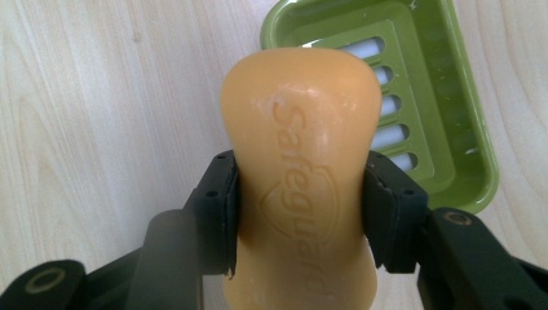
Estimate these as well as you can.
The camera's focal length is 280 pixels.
**Question:** At which pixel can you see the slotted green soap dish, and how far away, in m?
**Answer:** <453, 129>, 0.15m

**Question:** Roughly how far is the orange soap bar at <300, 160> from the surface at <487, 212> in the actual scene? Roughly is fine. Use a full sentence.
**Answer:** Taking depth into account, the orange soap bar at <300, 160> and the surface at <487, 212> are 0.16m apart.

